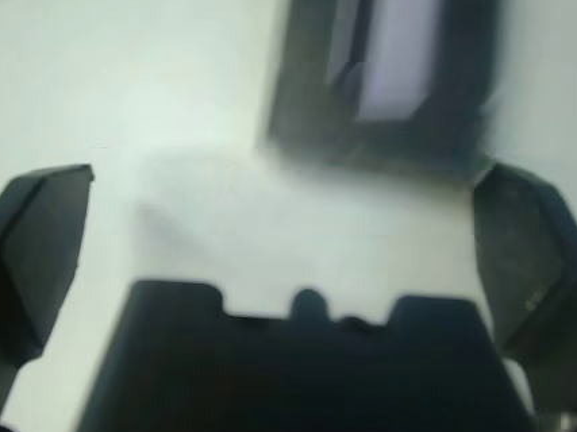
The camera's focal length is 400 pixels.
Prompt: Say the depth of the spot at pixel (172, 77). I need it in centimeters. Use a full sentence.
Response: Seen from the camera, the spot at pixel (172, 77) lies at a depth of 15.1 cm.

Prompt: Say the depth of the spot at pixel (91, 157). I need it in centimeters. Use a full sentence.
Response: Seen from the camera, the spot at pixel (91, 157) lies at a depth of 15.4 cm.

Prompt: Say the depth of the spot at pixel (457, 270). I need it in centimeters. Use a full sentence.
Response: Seen from the camera, the spot at pixel (457, 270) lies at a depth of 12.4 cm.

Prompt: Say the depth of the spot at pixel (404, 111). I need it in centimeters. Use a full sentence.
Response: Seen from the camera, the spot at pixel (404, 111) lies at a depth of 12.1 cm.

Prompt: Say the depth of the spot at pixel (56, 380). I need it in centimeters. Use a full sentence.
Response: Seen from the camera, the spot at pixel (56, 380) lies at a depth of 14.7 cm.

Prompt: Say the depth of the spot at pixel (330, 265). I need it in centimeters. Use a full sentence.
Response: Seen from the camera, the spot at pixel (330, 265) lies at a depth of 13.1 cm.

Prompt: Estimate the distance between the camera and the spot at pixel (112, 290). I need it in centimeters. Use a full sentence.
Response: The spot at pixel (112, 290) lies at roughly 14.6 cm from the camera.

Prompt: What is the direct line distance between the spot at pixel (112, 290) and the spot at pixel (404, 111) (centimeters)? Use a full sentence.
Response: Between the spot at pixel (112, 290) and the spot at pixel (404, 111), the distance is 11.9 cm.

